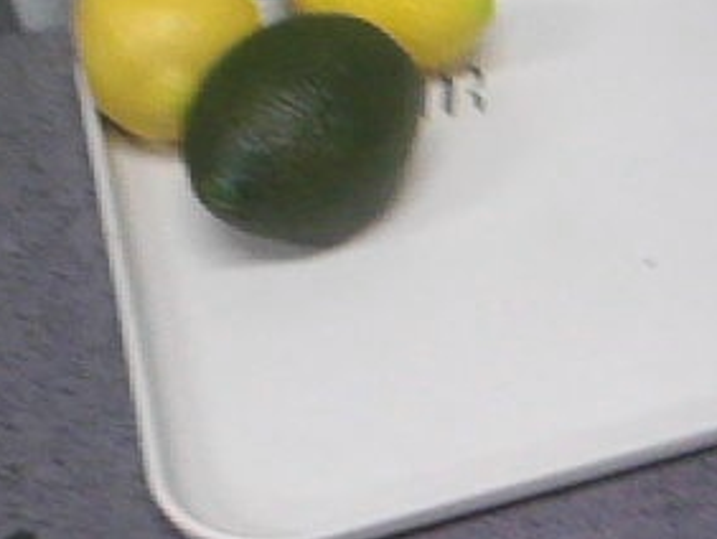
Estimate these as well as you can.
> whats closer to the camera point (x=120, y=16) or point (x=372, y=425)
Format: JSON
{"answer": "point (x=372, y=425)"}
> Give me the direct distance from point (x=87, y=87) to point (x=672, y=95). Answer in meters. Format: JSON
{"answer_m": 0.211}
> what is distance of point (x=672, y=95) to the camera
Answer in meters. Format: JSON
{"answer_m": 0.461}
